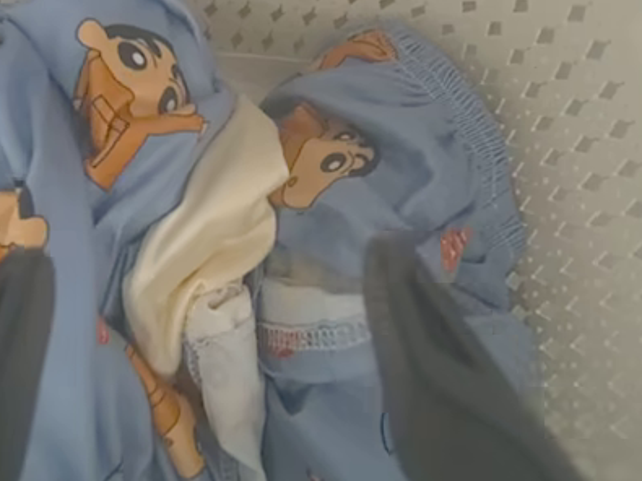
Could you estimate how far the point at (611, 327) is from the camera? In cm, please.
It's 27.5 centimeters away.
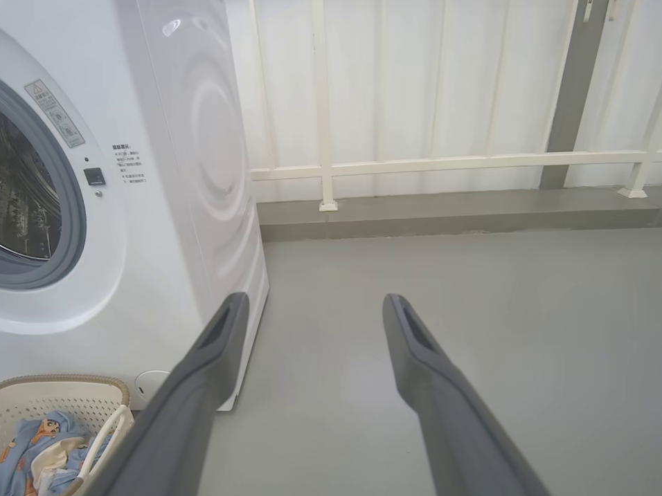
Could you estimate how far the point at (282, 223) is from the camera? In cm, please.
It's 130.5 centimeters away.
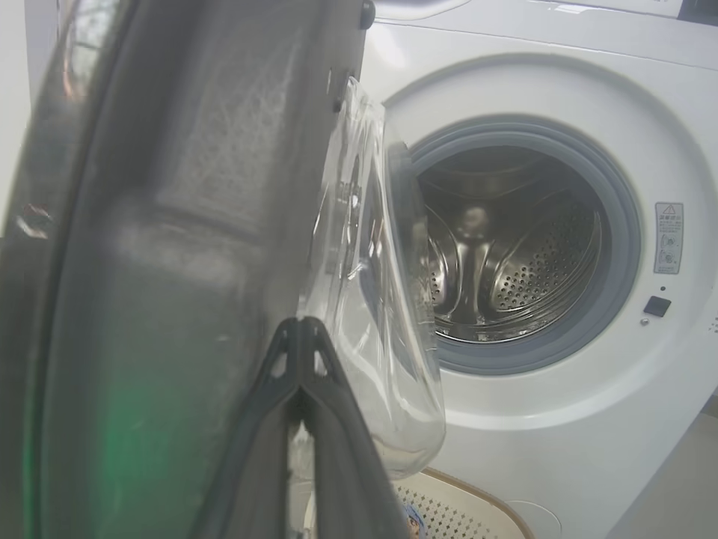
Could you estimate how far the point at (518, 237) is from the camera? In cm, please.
It's 82.0 centimeters away.
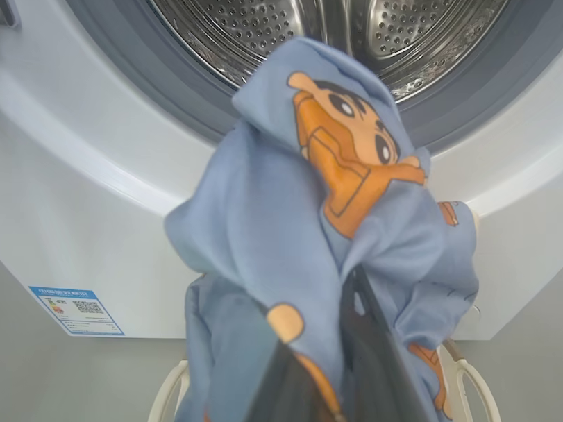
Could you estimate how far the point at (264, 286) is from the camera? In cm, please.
It's 8.1 centimeters away.
